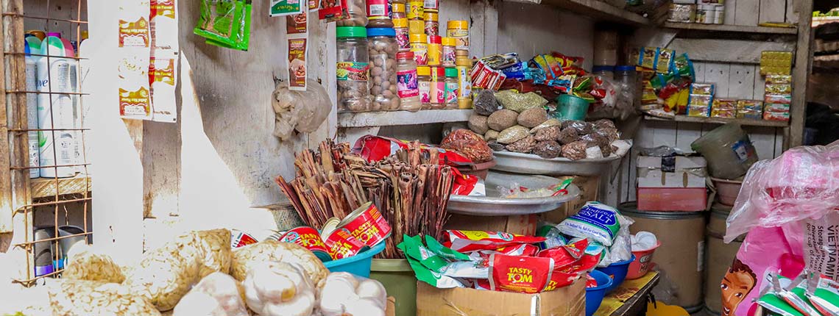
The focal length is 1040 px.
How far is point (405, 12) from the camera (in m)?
2.785
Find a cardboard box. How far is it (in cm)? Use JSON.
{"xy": [671, 172], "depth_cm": 434.4}
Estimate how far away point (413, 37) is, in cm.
278.3
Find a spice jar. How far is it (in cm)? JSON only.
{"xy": [352, 69], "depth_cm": 250.3}
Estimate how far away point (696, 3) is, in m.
4.605
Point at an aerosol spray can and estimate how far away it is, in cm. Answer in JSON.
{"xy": [54, 112], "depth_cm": 198.4}
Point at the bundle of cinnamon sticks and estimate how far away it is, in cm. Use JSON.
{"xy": [374, 184], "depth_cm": 225.8}
